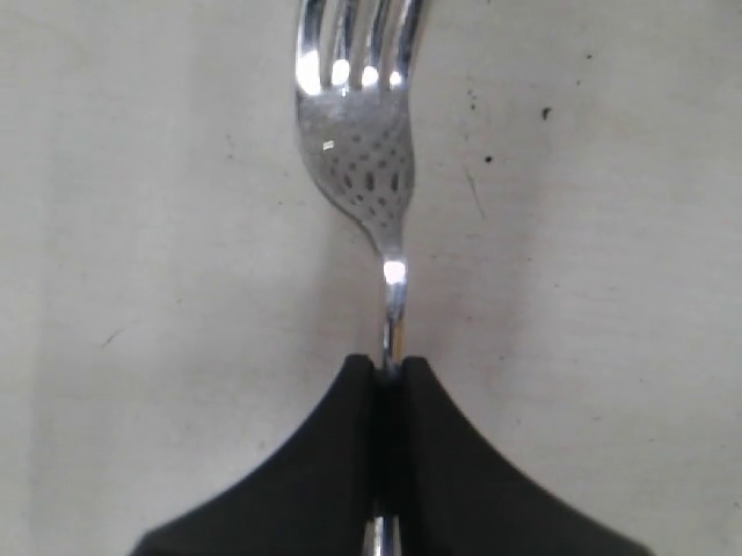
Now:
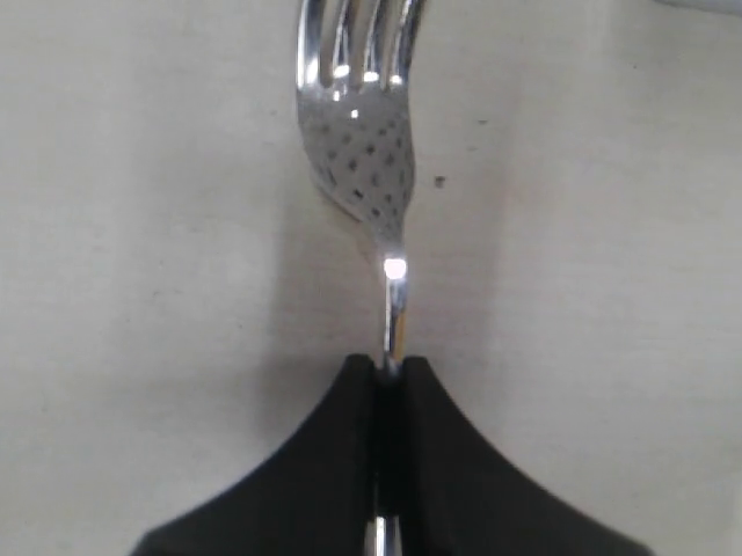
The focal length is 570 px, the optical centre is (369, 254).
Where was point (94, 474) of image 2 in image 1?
[210, 362]
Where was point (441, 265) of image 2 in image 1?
[542, 195]
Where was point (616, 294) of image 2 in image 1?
[710, 236]
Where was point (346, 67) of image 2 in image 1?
moved
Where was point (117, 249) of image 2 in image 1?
[246, 157]
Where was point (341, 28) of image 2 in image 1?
moved
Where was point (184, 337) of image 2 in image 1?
[299, 244]
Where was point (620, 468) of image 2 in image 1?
[698, 405]
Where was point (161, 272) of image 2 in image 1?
[283, 182]
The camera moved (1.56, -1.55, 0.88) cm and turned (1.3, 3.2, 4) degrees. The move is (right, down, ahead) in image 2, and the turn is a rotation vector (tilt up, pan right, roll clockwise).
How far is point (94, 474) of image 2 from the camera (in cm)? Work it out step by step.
Match in image 1: (210, 362)
Lens distortion: small
Without the rotation = (210, 362) rotated by (-1.3, -3.2, -4) degrees = (183, 390)
Disparity in x = 183 − 94 = 89 px
Pixels from centre = 183 − 369 = -186 px
Depth = (focal length × move right − pixels from centre × move ahead) ÷ disparity = (570 × 1.56 − (-186) × 0.88) ÷ 89 = (889.2 − (-163.68)) ÷ 89 = 1052.88 ÷ 89 = 11.8 cm
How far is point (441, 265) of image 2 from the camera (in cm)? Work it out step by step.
Match in image 1: (542, 195)
Lens distortion: small
Without the rotation = (542, 195) rotated by (-1.3, -3.2, -4) degrees = (503, 198)
Disparity in y = 198 − 265 = -67 px
Pixels from centre = 198 − 254 = -56 px
Depth = (focal length × move down − pixels from centre × move ahead) ÷ disparity = (570 × (-1.55) − (-56) × 0.88) ÷ (-67) = (-883.5 − (-49.28)) ÷ (-67) = -834.22 ÷ (-67) = 12.5 cm
